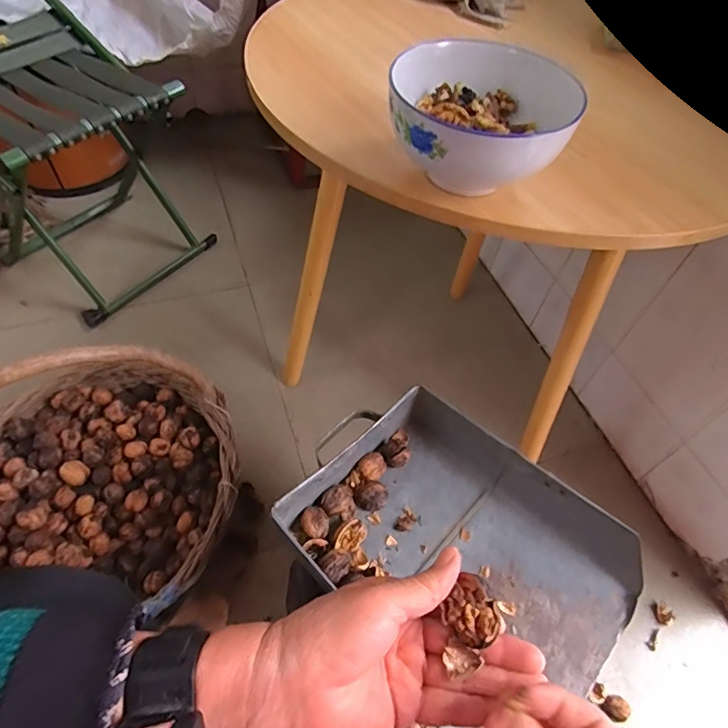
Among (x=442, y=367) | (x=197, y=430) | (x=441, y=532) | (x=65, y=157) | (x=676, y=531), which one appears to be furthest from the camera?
(x=65, y=157)

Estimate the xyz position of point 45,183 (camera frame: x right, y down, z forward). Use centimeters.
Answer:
(-83.3, -47.1, 129.4)

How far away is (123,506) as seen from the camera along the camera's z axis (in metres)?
0.74

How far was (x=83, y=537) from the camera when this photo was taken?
0.70 m

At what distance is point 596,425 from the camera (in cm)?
100.3

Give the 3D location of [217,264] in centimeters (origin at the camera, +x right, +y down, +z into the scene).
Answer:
(-36.0, -24.5, 121.6)

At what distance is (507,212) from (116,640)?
1.230 ft

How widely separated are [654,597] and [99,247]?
137.8cm

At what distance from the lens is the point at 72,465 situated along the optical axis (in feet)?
2.38

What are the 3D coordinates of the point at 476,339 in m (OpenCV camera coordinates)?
(0.258, -0.056, 1.136)

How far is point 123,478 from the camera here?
2.456 ft

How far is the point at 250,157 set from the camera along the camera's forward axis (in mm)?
1550

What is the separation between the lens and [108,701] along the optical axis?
240 mm

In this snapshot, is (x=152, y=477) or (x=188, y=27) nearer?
(x=152, y=477)

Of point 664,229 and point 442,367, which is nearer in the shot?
point 664,229

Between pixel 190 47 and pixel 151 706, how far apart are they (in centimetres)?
126.2

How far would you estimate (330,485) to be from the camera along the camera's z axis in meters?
0.57

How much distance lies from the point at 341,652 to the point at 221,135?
1.68 m

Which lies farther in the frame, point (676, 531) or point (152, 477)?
point (676, 531)

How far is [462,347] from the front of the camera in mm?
1126

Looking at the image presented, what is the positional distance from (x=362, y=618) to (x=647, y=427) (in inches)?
31.86

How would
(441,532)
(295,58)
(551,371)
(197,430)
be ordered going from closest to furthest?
(295,58) → (441,532) → (551,371) → (197,430)

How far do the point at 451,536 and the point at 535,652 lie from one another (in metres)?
0.29
